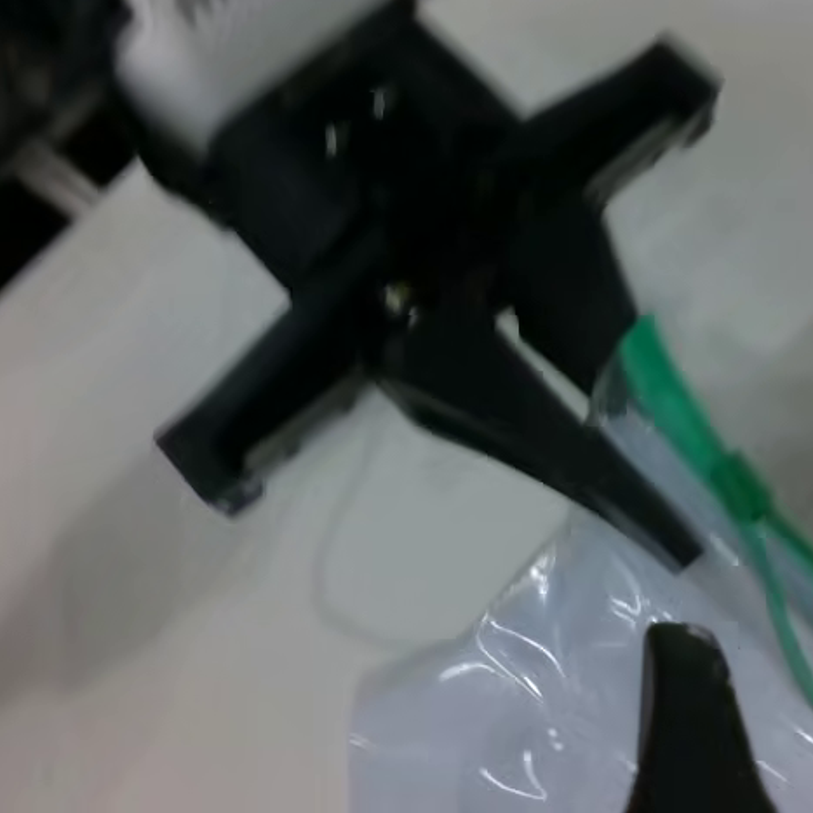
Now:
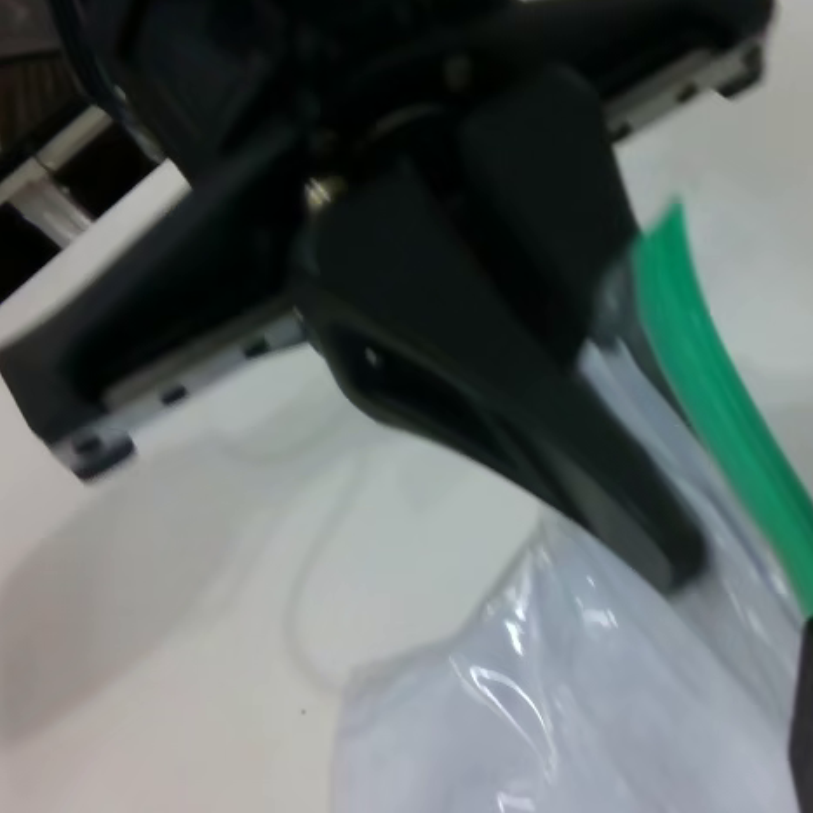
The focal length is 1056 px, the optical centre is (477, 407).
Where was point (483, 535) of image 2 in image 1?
[485, 492]
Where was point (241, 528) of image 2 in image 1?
[265, 490]
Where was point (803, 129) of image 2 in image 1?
[767, 110]
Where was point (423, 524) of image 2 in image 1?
[431, 484]
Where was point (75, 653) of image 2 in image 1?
[120, 607]
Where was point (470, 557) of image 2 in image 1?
[475, 513]
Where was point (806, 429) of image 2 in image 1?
[769, 391]
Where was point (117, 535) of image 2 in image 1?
[150, 499]
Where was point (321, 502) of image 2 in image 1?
[337, 465]
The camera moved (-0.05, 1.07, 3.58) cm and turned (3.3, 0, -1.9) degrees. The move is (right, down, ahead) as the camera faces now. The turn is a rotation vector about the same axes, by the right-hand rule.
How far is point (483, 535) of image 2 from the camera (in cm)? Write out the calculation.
Match in image 1: (485, 492)
Lens distortion: small
Without the rotation = (485, 492) rotated by (-3.3, 0, 1.9) degrees = (481, 554)
Disparity in y = 554 − 535 = 19 px
Pixels from centre = 554 − 407 = 147 px
Depth = (focal length × move down − pixels from centre × move ahead) / disparity = (1056 × 1.07 − 147 × 3.58) / 19 = (1129.92 − 526.26) / 19 = 603.66 / 19 = 31.8 cm
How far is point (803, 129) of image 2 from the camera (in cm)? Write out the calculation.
Match in image 1: (767, 110)
Lens distortion: small
Without the rotation = (767, 110) rotated by (-3.3, 0, 1.9) degrees = (771, 184)
Disparity in y = 184 − 129 = 55 px
Pixels from centre = 184 − 407 = -223 px
Depth = (focal length × move down − pixels from centre × move ahead) / disparity = (1056 × 1.07 − (-223) × 3.58) / 55 = (1129.92 − (-798.34)) / 55 = 1928.26 / 55 = 35.1 cm
